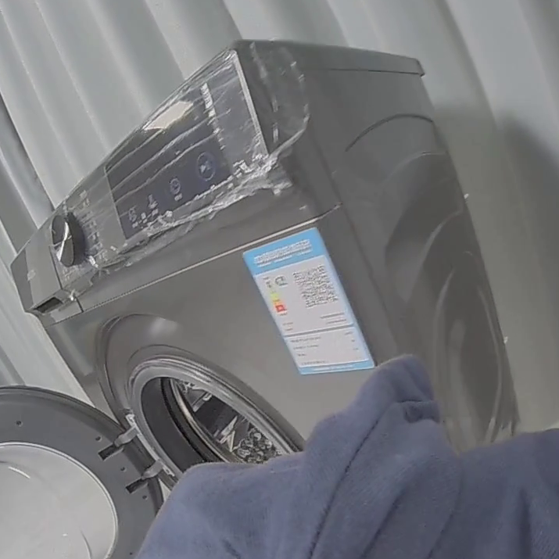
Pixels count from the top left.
- Before I go further, how long is the white label at pixel <295, 277>? Answer in a sentence.
- I'd say 4.3 in.
- Depth to the white label at pixel <295, 277>, please. Answer in a sentence.
- It's roughly 11.2 in from the lens.
